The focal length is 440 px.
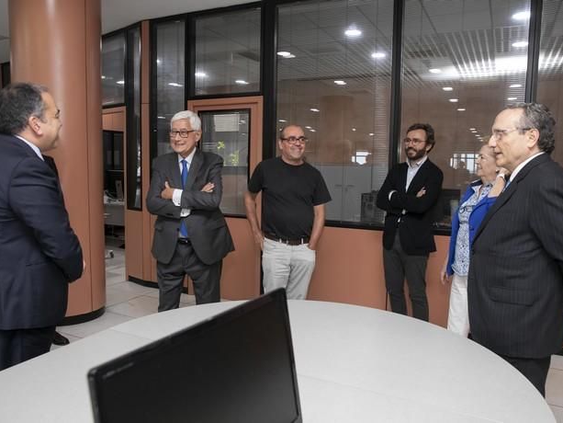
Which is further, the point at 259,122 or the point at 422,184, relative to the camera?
the point at 259,122

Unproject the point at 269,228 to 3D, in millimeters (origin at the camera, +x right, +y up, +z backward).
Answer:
(-92, -131, -3420)

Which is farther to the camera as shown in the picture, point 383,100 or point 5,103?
point 383,100

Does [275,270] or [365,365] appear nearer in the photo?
[365,365]

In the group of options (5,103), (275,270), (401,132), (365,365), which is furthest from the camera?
(401,132)

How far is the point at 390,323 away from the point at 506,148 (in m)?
0.87

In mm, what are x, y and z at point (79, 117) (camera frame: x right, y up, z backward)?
(-1779, 829, -3919)

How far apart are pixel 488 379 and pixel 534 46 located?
127 inches

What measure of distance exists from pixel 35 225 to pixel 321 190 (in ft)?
7.16

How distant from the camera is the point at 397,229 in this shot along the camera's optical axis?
3.55m

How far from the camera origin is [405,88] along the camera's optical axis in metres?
4.06

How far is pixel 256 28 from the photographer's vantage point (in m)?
4.63

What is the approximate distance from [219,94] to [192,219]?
2247 millimetres

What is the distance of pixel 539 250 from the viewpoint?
1675mm

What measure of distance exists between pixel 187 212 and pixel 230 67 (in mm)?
2328

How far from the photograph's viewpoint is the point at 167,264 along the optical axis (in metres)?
3.09

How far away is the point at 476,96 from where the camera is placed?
151 inches

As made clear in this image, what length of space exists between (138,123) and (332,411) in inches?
193

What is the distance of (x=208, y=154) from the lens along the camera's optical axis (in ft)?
10.6

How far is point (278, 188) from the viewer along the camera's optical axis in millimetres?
3348

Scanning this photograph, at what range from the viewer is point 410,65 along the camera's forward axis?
404 cm

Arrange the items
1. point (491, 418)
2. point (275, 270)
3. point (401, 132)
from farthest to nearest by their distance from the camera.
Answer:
point (401, 132) > point (275, 270) > point (491, 418)

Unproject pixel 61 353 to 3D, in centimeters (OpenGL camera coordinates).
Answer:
(-74, -48, -149)
